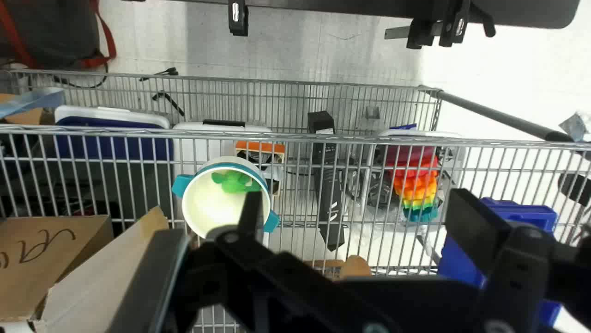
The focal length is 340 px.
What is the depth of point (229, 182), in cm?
49.7
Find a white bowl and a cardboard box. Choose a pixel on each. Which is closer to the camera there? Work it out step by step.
White bowl: at (206, 208), depth: about 51.9 cm
Cardboard box: at (41, 263), depth: about 43.1 cm
Compare the depths: 43.1 < 51.9
Closer: cardboard box
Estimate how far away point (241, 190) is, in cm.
50.0
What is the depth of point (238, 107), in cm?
121.6
